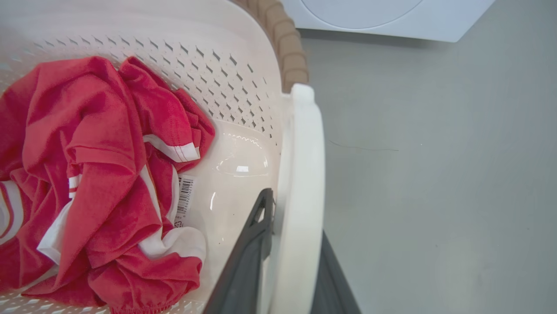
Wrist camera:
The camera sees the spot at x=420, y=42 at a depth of 0.213 meters.
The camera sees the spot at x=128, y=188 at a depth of 0.150 meters.
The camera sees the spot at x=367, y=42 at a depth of 0.222 meters.
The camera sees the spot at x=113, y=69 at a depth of 0.161 meters.
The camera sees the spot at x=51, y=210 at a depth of 0.159 meters.
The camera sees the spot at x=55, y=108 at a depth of 0.149 meters.
